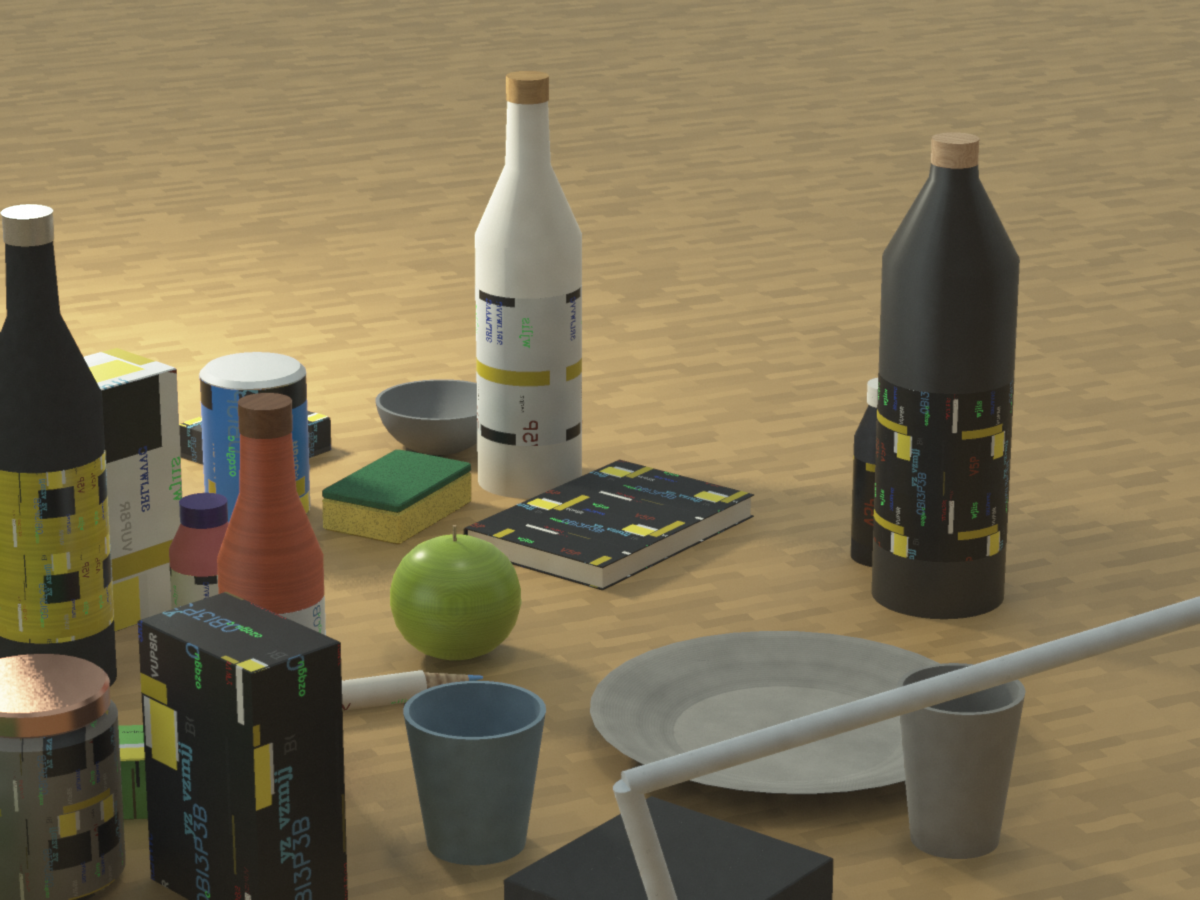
By my estimate, the surface at 969,304 is two hundred two centimetres from the camera.
The surface at 295,418 has a depth from the camera of two hundred twenty-two centimetres.
The straight-line distance between the cup at 475,767 and the bottle at 528,312 is fifty-nine centimetres.
The distance between the lens and the surface at 350,446 is two hundred forty-one centimetres.
The distance between the camera and the cup at 475,767 comes out to one hundred seventy-three centimetres.
Taking depth into account, the surface at 211,414 and the surface at 295,418 are six centimetres apart.
The camera sees the bottle at 528,312 at a depth of two hundred twenty-five centimetres.
By my estimate, the surface at 206,660 is one hundred sixty-five centimetres from the camera.
